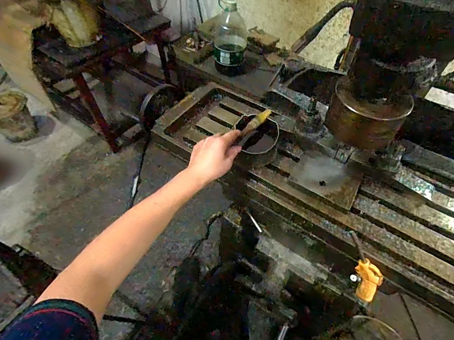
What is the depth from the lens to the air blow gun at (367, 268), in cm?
47.0
